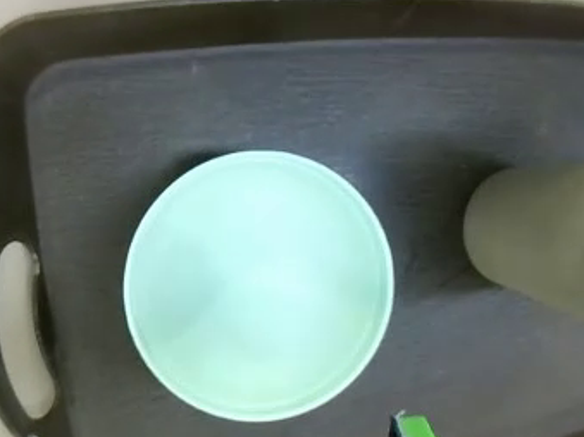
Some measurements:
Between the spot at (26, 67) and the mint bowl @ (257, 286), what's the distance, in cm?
15.4

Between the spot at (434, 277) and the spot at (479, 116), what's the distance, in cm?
9.4

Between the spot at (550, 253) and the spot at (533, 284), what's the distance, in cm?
3.0

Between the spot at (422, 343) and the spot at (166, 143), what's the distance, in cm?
17.4

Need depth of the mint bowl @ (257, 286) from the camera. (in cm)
30.1

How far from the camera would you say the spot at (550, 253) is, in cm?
25.1

